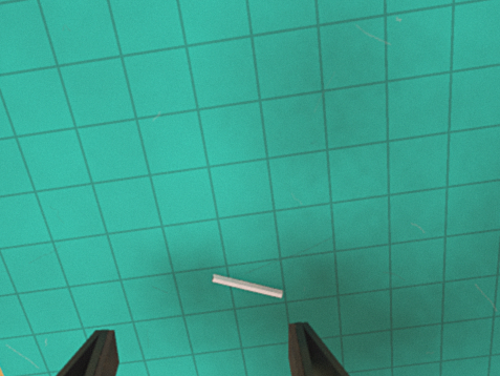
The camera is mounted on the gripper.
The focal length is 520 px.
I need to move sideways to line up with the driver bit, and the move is 1.7 cm right.
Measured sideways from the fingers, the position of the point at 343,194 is 6.0 cm right.
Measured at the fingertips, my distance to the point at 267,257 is 10.4 cm.
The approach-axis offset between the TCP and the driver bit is 9.4 cm.
